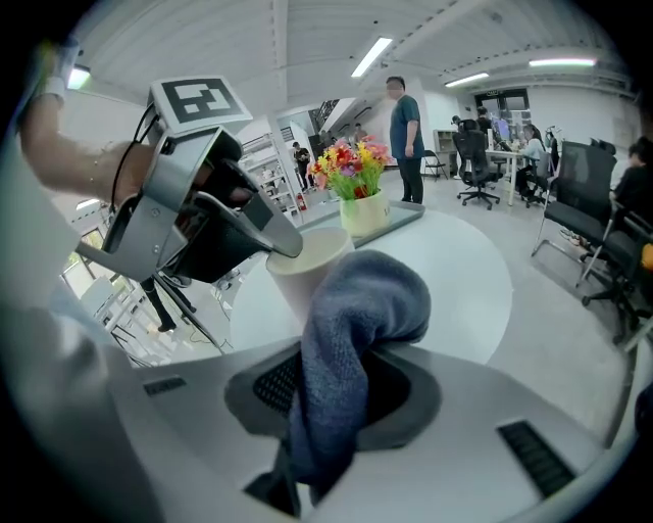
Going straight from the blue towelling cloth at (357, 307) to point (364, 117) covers 585.6 cm.
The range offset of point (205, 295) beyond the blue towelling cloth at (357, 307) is 161.7 cm.
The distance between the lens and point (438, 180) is 290.9 cm.
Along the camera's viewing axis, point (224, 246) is 11.6 cm out.
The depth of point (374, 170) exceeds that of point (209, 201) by 16.8 cm.
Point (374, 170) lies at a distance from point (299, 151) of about 455.8 cm.
